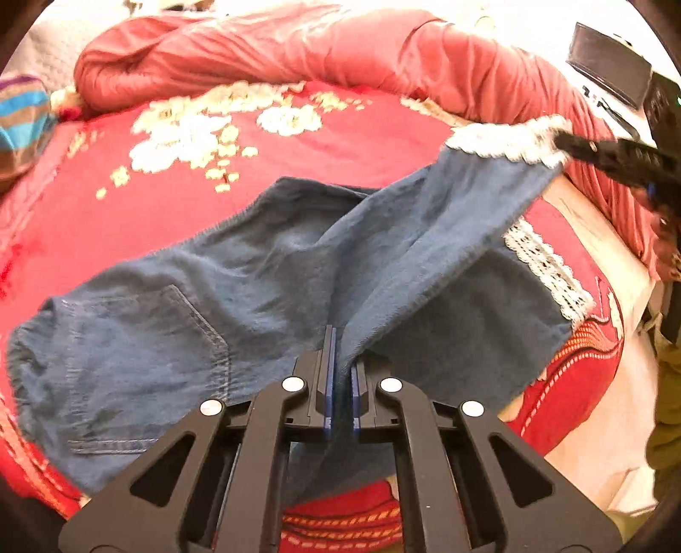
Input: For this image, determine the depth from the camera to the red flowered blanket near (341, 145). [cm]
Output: approx. 32.8 centimeters
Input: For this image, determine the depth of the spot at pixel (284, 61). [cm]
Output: approx. 42.0 centimeters
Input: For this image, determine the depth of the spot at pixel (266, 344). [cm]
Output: approx. 13.9 centimeters
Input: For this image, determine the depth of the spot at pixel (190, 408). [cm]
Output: approx. 11.1 centimeters
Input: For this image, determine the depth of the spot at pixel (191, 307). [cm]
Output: approx. 14.0 centimeters
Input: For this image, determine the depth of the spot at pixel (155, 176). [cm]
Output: approx. 24.2 centimeters
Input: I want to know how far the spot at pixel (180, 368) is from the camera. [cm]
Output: approx. 12.4 centimeters
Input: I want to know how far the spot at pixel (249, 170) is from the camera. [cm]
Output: approx. 26.2 centimeters
